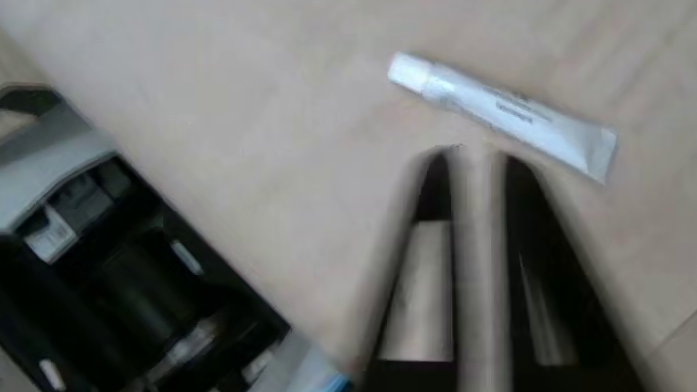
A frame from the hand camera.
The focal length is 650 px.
1. How far away does the tube at x=505, y=114 sit from the point where this was shot?
(A) 10cm
(B) 14cm
(C) 20cm
C
2. What's the range from the camera to pixel x=325, y=1?
(A) 75cm
(B) 11cm
(C) 21cm
(D) 40cm
C
3. Pixel x=314, y=322 from the tube at x=505, y=114, distance?
(A) 4cm
(B) 10cm
(C) 46cm
(D) 21cm
B
